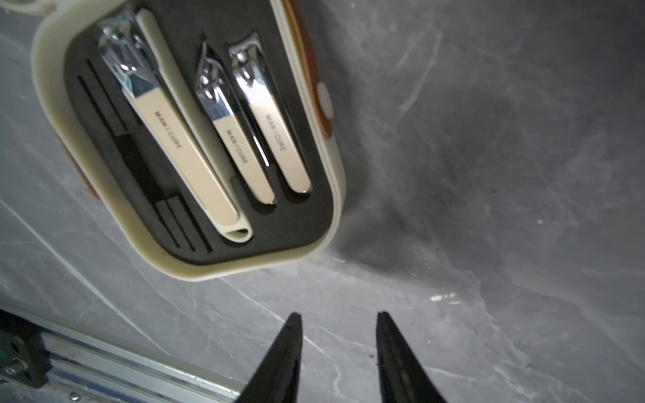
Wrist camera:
(1) Could you tell me how far apart the point at [516, 77] and the point at [582, 282] really are?
A) 9.1 cm
B) 13.0 cm
C) 6.3 cm
D) 18.6 cm
Solution: A)
(2) Using depth, how far is the point at [488, 153] from the point at [414, 113]?
A) 3.2 cm
B) 1.8 cm
Solution: A)
(3) How far away does the point at [414, 113] sit from the point where this was shot?
A) 4.1 cm
B) 5.9 cm
C) 8.6 cm
Solution: C)
(4) How far back is the point at [363, 349] relative to the point at [488, 153], as seen by the camera?
A) 9.2 cm
B) 2.6 cm
C) 4.8 cm
Solution: C)
(5) Would the point at [582, 282] be more than 20 cm from the camera in this shot?
A) No
B) Yes
Solution: A)
